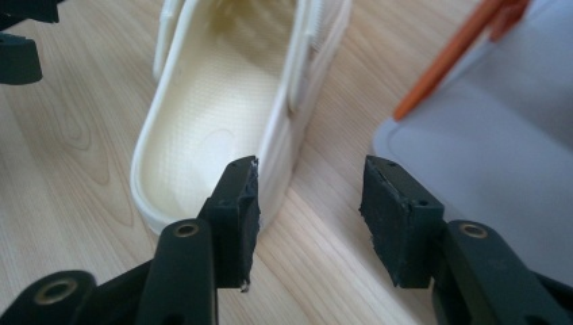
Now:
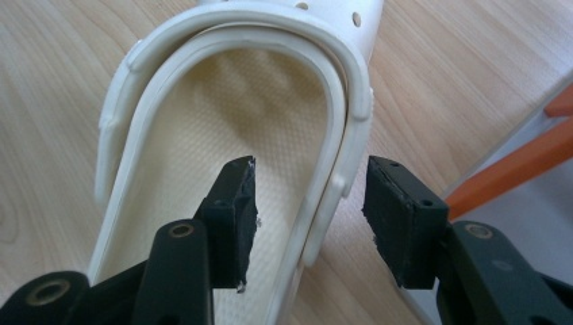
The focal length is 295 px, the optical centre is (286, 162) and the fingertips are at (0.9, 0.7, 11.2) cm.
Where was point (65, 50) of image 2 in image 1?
[126, 30]
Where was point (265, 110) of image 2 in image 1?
[268, 46]
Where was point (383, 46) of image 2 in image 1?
[360, 11]
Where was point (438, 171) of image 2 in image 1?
[407, 89]
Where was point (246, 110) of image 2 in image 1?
[255, 47]
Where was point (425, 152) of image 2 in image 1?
[396, 77]
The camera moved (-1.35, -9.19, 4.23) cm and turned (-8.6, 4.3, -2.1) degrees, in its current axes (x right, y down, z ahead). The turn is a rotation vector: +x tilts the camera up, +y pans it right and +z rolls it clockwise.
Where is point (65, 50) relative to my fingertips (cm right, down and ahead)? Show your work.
Same point in image 1: (126, 30)
Lens distortion: small
Corrected for the turn = (126, 30) rotated by (8.6, -4.3, 2.1) degrees = (87, -43)
Parallax in y = -43 − 50 = -93 px
Pixels from centre = -43 − 162 = -205 px
Depth = (focal length × move down − pixels from centre × move ahead) ÷ parallax = (295 × (-9.19) − (-205) × 4.23) ÷ (-93) = (-2711.05 − (-867.15)) ÷ (-93) = -1843.9 ÷ (-93) = 19.8 cm
Right of the camera ≈ -15.0 cm
Down from the camera ≈ -7.6 cm
From the fingertips = (right, down, depth) − fingertips = (-15.0, -7.6, 19.8) − (0.9, 0.7, 11.2) = (-15.9, -8.3, 8.6) cm
Would the fingertips close on that exact spot? no
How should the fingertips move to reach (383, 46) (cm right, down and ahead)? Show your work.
Same point in image 1: (360, 11)
Lens distortion: small
Corrected for the turn = (360, 11) rotated by (8.6, -4.3, 2.1) degrees = (349, -44)
Parallax in y = -44 − 46 = -90 px
Pixels from centre = -44 − 162 = -206 px
Depth = (focal length × move down − pixels from centre × move ahead) ÷ parallax = (295 × (-9.19) − (-206) × 4.23) ÷ (-90) = (-2711.05 − (-871.38)) ÷ (-90) = -1839.67 ÷ (-90) = 20.4 cm
Right of the camera = (x − centre x) × depth ÷ focal length = (383 − 286) × 20.4 ÷ 295 = 6.7 cm
Down from the camera = (y − centre y) × depth ÷ focal length = (46 − 162) × 20.4 ÷ 295 = -8.0 cm
From the fingertips = (right, down, depth) − fingertips = (6.7, -8.0, 20.4) − (0.9, 0.7, 11.2) = (5.8, -8.7, 9.2) cm
Would the fingertips close on that exact spot? no
